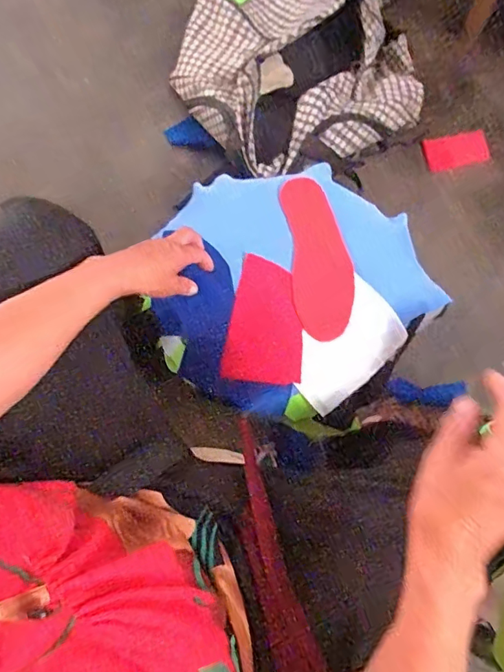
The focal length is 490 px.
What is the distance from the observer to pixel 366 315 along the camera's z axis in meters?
0.61

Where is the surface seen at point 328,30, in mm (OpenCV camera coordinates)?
(148, -587, 963)

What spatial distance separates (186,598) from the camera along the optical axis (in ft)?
1.08

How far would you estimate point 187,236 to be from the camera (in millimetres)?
599

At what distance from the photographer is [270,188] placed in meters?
0.66

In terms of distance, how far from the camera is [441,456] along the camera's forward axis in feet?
1.15

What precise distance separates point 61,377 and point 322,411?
0.31 meters

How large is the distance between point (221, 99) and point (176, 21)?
19.81 inches

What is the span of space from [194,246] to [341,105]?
52.4 centimetres

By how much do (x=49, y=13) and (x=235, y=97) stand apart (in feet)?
1.94

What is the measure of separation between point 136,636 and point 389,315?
462 millimetres

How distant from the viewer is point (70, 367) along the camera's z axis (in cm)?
47.4

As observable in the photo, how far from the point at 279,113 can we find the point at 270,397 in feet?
2.38

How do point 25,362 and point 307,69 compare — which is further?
point 307,69

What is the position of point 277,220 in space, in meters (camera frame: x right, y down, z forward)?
(0.034, -0.150, 0.647)

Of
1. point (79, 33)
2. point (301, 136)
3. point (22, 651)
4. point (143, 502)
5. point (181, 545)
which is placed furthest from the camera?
point (79, 33)

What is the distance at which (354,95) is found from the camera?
96.0cm

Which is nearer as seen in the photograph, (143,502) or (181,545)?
(181,545)

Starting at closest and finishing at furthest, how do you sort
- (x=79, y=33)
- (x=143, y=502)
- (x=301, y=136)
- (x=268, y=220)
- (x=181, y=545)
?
(x=181, y=545), (x=143, y=502), (x=268, y=220), (x=301, y=136), (x=79, y=33)

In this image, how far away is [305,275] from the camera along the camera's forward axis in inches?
24.65

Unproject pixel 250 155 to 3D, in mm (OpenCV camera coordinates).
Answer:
(-4, -326, 896)

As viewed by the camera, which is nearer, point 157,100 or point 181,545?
point 181,545

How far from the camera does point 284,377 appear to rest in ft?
1.99
